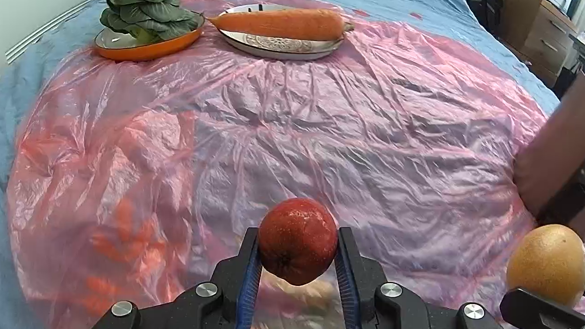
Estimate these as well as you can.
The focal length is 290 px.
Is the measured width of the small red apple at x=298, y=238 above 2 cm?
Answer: yes
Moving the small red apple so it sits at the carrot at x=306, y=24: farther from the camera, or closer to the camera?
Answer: farther
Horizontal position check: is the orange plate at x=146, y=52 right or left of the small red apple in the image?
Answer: left
